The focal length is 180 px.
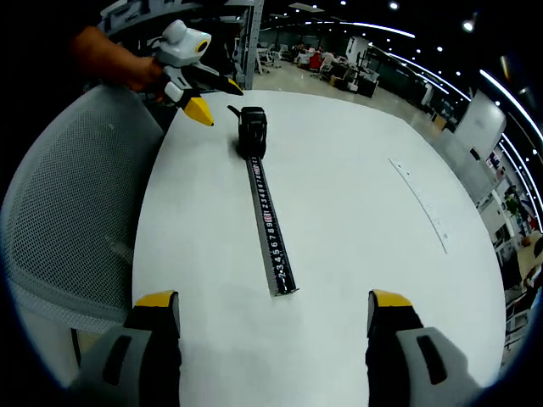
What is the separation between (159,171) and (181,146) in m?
0.083

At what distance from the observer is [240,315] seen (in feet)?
0.573

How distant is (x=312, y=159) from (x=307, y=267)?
0.733 ft

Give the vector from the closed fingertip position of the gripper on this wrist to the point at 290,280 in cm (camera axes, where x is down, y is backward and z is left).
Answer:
(1.8, -6.6, -1.5)

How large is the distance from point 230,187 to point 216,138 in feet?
0.504

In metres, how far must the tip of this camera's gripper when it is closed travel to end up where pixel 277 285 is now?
0.064

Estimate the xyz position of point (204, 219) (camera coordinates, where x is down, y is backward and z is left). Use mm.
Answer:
(13, -239, 99)

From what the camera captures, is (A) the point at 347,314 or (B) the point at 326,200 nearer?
(A) the point at 347,314

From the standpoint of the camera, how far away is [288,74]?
373.3 centimetres

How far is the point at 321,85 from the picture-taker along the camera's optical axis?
3421 mm

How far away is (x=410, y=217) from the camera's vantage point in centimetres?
30.2

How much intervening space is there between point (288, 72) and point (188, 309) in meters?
5.376

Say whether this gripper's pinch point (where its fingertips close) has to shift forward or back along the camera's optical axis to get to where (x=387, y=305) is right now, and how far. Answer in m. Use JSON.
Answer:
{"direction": "back", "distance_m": 0.060}

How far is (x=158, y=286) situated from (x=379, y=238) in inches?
13.15

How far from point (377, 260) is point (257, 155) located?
0.271 meters

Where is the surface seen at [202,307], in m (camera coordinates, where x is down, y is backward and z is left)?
(0.112, -0.172, 0.082)

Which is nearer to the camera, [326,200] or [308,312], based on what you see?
[308,312]

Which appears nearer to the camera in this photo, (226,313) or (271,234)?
(226,313)

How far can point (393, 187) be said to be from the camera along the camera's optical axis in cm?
34.8

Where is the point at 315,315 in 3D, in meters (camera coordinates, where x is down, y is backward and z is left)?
(0.126, -0.183, -0.049)

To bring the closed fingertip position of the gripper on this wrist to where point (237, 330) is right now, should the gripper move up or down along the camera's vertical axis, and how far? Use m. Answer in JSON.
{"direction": "down", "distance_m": 0.072}

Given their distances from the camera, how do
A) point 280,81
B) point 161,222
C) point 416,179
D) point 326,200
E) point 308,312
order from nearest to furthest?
point 308,312 → point 161,222 → point 326,200 → point 416,179 → point 280,81

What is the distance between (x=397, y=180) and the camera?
37.1 centimetres

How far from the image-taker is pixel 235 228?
0.238m

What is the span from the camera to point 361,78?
339.0 cm

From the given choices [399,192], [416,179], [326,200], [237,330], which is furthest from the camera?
[416,179]

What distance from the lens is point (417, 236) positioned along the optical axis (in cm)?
27.4
